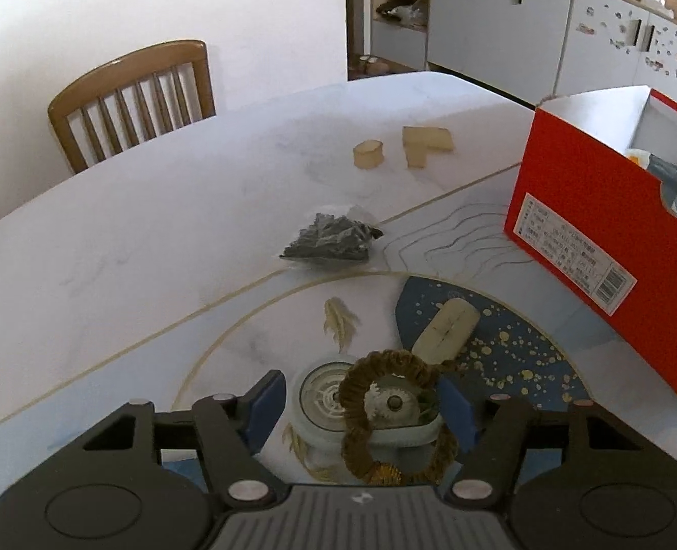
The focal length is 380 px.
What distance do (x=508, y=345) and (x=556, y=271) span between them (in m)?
0.08

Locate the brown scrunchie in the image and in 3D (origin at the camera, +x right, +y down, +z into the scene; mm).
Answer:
(391,421), at (25, 70, 172)

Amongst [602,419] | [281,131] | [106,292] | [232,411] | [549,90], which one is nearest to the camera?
[602,419]

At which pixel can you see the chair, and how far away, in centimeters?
[136, 100], 86.5 centimeters

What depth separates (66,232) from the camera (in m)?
0.31

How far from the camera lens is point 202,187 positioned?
0.34 meters

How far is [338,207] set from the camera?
0.30 meters

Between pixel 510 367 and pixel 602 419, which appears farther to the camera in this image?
pixel 510 367

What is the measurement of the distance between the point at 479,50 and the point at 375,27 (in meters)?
1.01

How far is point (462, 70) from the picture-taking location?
83.08 inches

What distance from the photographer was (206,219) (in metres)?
0.30

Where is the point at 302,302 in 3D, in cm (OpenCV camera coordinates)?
(-2.3, 1.7, 24.2)

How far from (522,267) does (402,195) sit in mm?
116

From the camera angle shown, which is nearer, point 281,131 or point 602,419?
point 602,419

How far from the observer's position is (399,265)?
26.0cm

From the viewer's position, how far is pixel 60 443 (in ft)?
0.57

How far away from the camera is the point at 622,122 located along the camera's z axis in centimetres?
29.4

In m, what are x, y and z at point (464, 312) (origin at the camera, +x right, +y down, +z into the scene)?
(0.073, 0.022, 0.211)

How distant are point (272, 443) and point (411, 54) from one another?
9.310 feet
